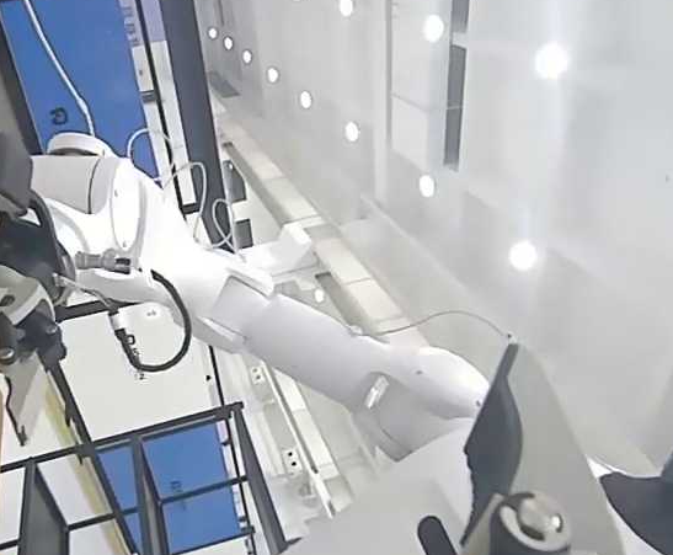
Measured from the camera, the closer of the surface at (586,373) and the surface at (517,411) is the surface at (517,411).
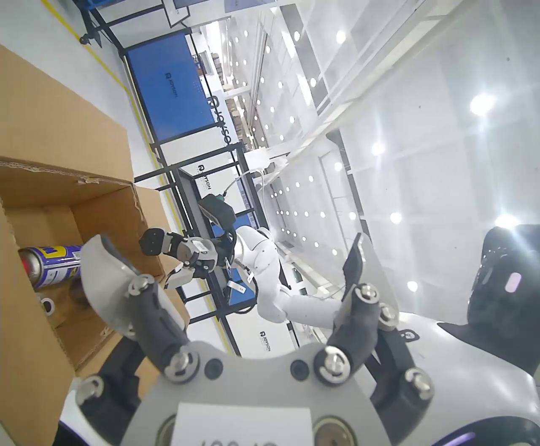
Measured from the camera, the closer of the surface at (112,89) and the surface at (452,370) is the surface at (452,370).
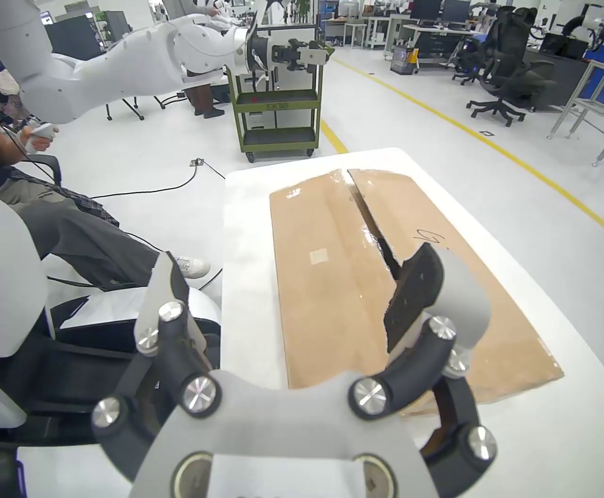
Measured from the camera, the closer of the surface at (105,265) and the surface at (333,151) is the surface at (105,265).
